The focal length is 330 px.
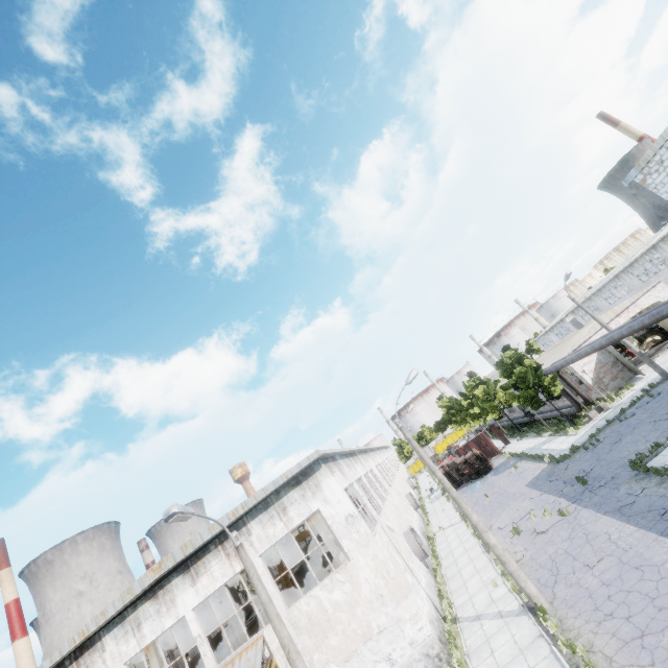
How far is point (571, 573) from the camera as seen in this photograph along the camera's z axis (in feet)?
45.0

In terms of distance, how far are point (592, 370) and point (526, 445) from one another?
10674 millimetres

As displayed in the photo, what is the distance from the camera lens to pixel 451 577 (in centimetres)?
2112

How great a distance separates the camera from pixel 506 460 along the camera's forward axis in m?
37.0

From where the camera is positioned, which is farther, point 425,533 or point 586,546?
point 425,533

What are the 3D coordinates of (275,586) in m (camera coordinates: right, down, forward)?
(-2.80, 11.96, 15.85)

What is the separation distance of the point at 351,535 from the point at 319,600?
304 cm

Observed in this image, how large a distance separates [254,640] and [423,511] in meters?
31.5

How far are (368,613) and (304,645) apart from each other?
324 cm

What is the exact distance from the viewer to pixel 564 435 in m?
30.4

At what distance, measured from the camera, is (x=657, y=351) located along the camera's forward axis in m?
32.9

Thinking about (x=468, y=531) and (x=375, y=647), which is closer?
(x=375, y=647)

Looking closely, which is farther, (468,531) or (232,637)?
(232,637)

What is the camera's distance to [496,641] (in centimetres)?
1331

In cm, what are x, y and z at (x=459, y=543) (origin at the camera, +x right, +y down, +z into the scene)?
(951, 1583, 2527)

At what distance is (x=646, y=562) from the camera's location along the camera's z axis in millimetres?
11562

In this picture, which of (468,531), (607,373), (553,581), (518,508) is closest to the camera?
(553,581)

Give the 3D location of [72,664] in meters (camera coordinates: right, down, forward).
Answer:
(-12.90, 16.30, 16.48)

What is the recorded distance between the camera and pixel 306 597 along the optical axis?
15312 mm

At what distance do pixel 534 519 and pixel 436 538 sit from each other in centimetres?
1290

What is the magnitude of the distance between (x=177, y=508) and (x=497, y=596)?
51.6ft

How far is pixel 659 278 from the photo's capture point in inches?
1732

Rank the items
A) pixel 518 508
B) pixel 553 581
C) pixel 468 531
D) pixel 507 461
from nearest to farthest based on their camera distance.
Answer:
pixel 553 581, pixel 518 508, pixel 468 531, pixel 507 461
